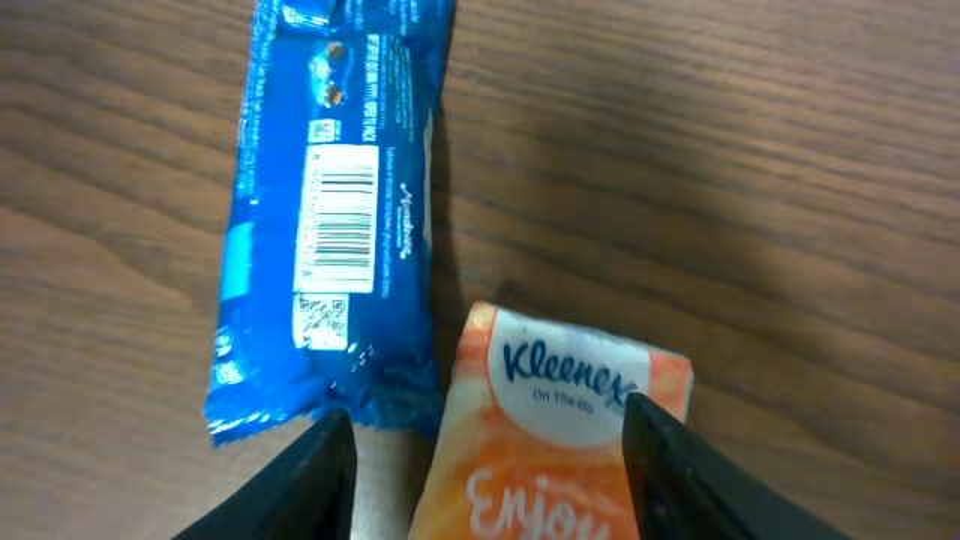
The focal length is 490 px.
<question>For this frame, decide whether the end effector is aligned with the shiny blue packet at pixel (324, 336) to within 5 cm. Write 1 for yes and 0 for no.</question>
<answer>1</answer>
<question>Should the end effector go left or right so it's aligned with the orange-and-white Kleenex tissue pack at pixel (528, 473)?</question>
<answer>Right.</answer>
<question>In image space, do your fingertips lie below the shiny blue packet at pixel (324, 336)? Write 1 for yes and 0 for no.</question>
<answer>1.</answer>
